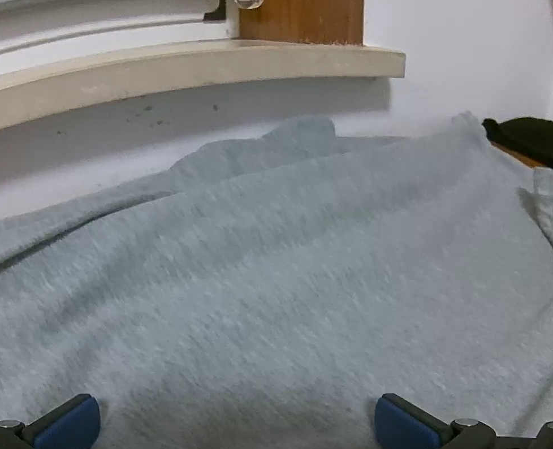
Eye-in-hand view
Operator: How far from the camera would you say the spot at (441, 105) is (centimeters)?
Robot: 52.1 centimetres
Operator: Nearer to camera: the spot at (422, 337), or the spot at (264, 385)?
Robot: the spot at (264, 385)
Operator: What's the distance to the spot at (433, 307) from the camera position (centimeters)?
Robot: 21.1 centimetres
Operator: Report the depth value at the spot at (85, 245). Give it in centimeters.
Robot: 20.5 centimetres
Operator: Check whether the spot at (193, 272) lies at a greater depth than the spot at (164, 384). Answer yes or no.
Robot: yes
